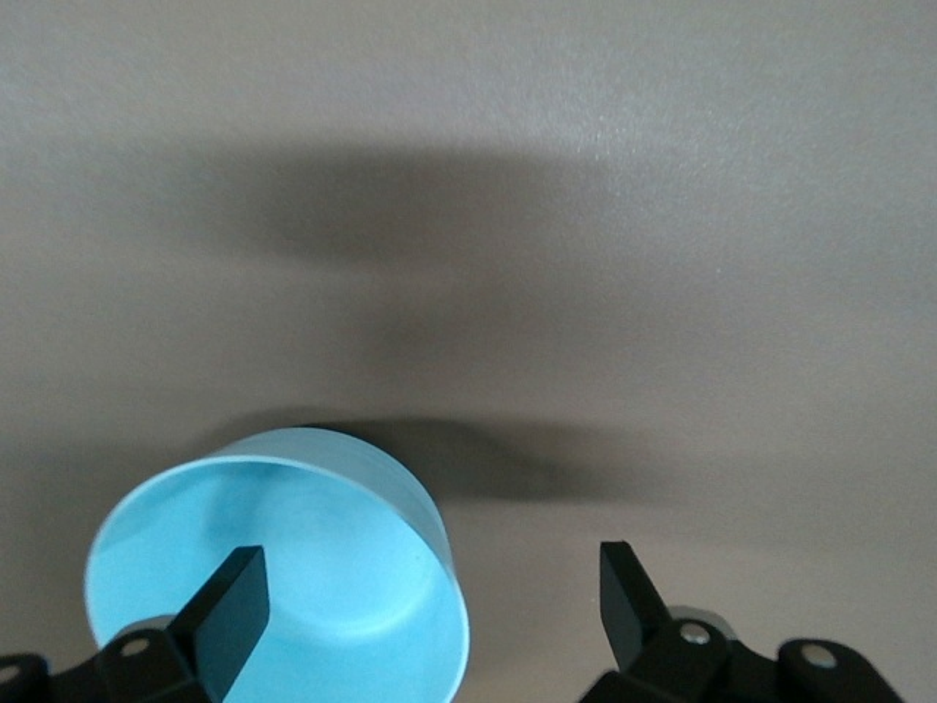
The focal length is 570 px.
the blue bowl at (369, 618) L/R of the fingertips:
Left
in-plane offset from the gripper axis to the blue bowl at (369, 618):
Left by 1.1 inches / down by 2.0 inches
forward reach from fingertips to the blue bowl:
2.1 inches
